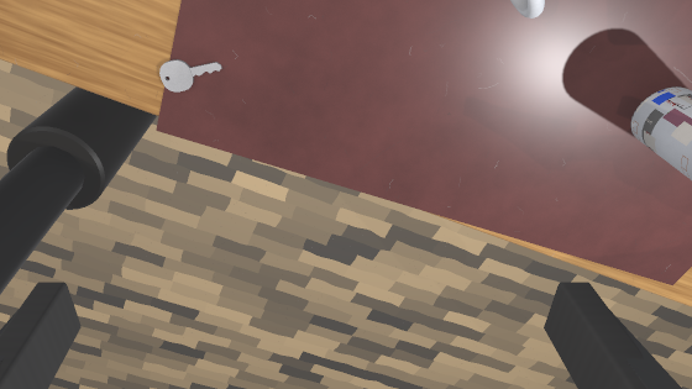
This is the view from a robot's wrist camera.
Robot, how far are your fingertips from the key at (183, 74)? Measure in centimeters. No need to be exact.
33
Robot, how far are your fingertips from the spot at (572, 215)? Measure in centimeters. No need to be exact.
45
